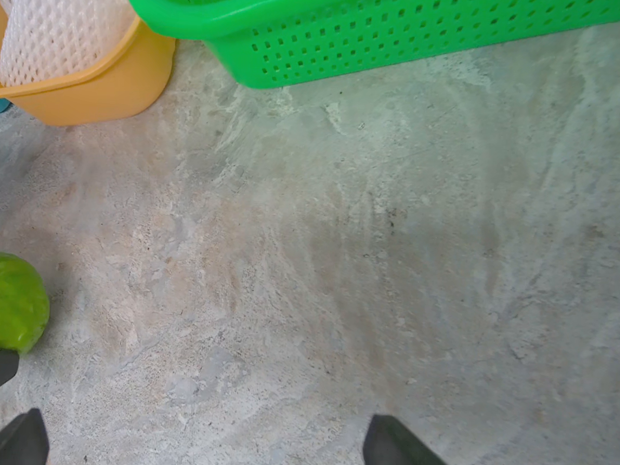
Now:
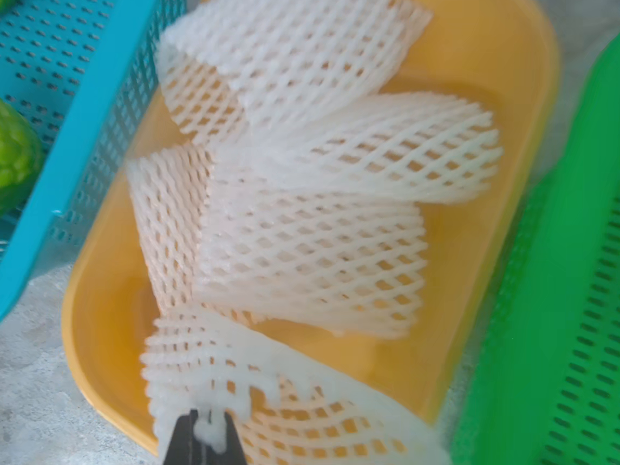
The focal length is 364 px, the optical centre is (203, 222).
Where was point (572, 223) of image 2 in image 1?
out of view
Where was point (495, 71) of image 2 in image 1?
out of view
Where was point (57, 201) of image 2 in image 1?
out of view
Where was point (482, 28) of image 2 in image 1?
out of view
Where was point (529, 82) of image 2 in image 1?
out of view
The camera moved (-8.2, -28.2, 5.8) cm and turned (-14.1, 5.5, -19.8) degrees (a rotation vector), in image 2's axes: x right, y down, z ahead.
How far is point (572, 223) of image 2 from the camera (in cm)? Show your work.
Match in image 1: out of view, so can't triangulate
Estimated depth ≈ 11.4 cm
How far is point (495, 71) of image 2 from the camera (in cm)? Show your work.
Match in image 1: out of view, so can't triangulate
Estimated depth ≈ 17.5 cm
